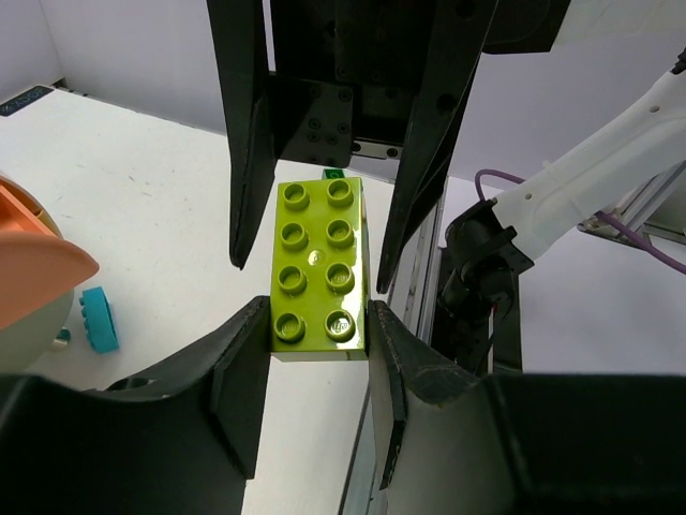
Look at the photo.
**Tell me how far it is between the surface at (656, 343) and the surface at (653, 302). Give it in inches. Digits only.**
3.2

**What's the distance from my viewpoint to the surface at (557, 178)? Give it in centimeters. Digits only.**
39.9

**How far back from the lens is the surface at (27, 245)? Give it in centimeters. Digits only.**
23.7

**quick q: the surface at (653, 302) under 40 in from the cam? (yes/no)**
yes

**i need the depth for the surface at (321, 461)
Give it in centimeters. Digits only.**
39.5

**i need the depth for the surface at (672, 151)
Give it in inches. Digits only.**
13.8

